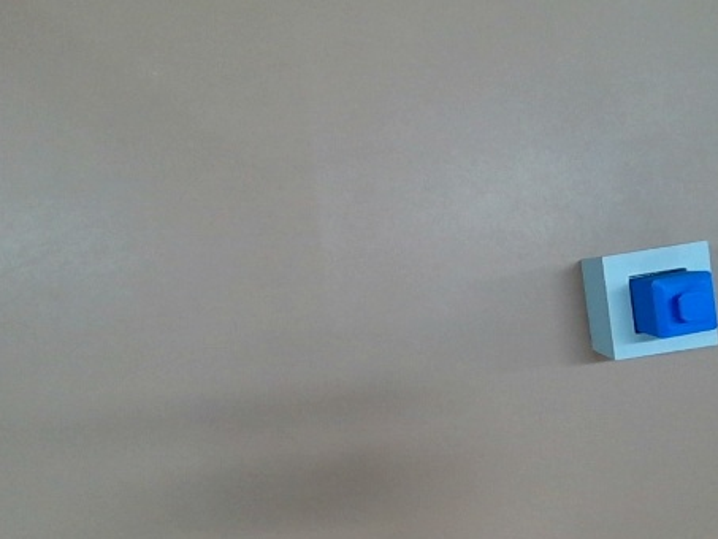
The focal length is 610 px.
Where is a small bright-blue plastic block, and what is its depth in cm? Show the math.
Location: (674, 301)
Edge pixels: (633, 308), (713, 298)
Size in pixels = sqrt((713 - 633)^2 + (308 - 298)^2) = 81 px
True size: about 6.6 cm
Distance = focal length * true size / size in pixels = 610 * 6.6 / 81 = 49.7 cm
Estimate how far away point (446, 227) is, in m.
0.596
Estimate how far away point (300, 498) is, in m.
0.629
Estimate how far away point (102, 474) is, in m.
0.631
